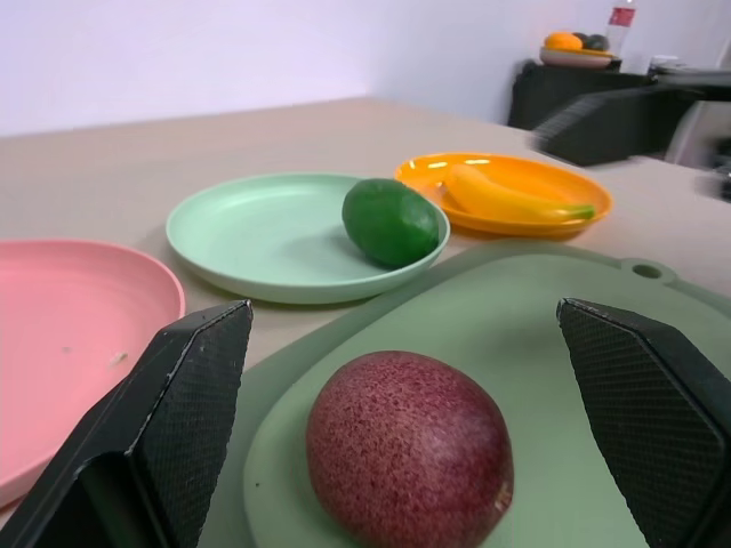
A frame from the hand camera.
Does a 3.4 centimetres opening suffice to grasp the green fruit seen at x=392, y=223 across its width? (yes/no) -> No
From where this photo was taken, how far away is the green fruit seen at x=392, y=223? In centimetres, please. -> 29.0 centimetres
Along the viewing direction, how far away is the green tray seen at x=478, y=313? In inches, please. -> 10.3 inches
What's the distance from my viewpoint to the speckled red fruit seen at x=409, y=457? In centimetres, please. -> 11.7 centimetres
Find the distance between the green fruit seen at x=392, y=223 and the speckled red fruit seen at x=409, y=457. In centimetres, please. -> 19.1 centimetres
